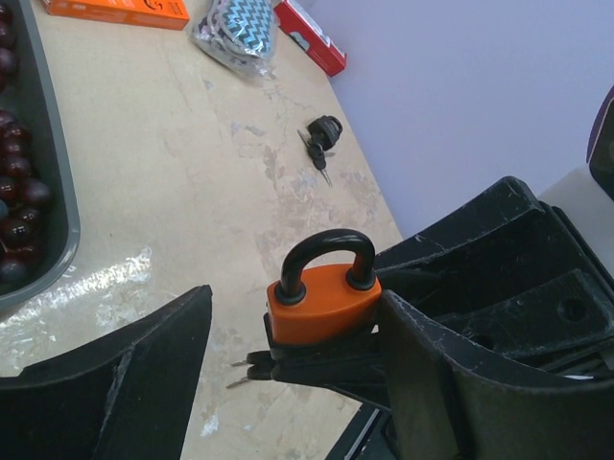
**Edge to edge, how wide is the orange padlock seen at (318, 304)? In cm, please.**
4.1 centimeters.

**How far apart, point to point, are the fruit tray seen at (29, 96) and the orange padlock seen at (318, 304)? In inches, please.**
13.2 inches.

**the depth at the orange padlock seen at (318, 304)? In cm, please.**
13.3 centimeters.

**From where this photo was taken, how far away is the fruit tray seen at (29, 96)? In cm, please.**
31.5 centimeters.

